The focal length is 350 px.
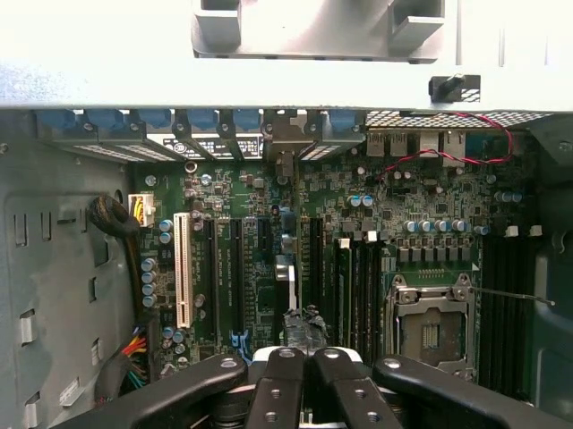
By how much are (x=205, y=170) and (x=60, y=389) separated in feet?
0.538

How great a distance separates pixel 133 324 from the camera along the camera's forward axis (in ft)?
0.825

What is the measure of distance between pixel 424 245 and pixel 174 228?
0.645 feet

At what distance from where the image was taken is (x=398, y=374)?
0.097 metres

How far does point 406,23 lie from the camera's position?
0.256 m

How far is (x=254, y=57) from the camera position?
28.6 cm

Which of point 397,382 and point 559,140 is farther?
point 559,140

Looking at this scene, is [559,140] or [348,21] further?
[348,21]

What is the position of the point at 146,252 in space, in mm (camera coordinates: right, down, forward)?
(-107, 26, 270)

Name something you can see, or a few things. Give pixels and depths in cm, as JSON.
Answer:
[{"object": "empty processor socket", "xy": [430, 327], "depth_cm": 28.8}, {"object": "motherboard", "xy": [268, 214], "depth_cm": 27.5}, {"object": "gpu", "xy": [286, 279], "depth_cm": 20.3}]

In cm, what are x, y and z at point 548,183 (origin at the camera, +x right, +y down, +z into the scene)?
(20.9, -2.8, 27.7)

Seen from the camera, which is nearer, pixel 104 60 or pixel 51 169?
pixel 104 60

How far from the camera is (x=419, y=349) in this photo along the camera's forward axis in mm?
288

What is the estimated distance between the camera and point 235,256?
273 millimetres

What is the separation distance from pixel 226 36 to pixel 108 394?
0.846ft

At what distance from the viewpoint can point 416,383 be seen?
0.304 ft

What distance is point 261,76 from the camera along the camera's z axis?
0.122 meters
